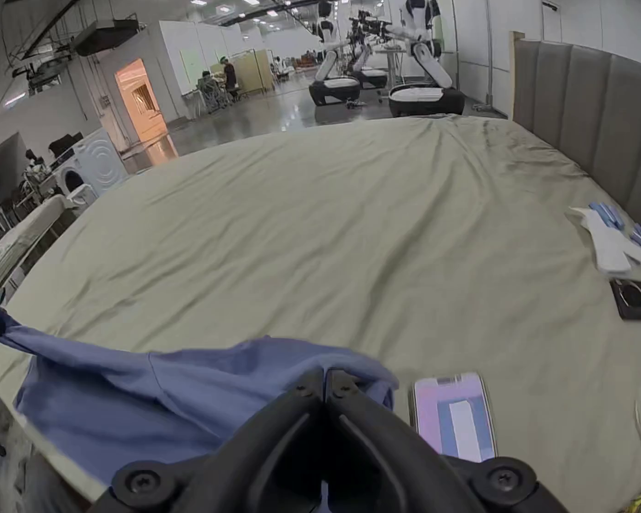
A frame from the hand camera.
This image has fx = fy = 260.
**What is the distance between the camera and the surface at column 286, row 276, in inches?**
~13.6 inches

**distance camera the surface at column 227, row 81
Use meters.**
~5.911 meters

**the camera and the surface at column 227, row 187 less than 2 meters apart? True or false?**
True

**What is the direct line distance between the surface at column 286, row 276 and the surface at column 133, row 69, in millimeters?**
~8754 millimeters

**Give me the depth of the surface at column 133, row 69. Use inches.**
~192.2 inches

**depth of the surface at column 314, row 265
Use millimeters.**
~353 millimeters

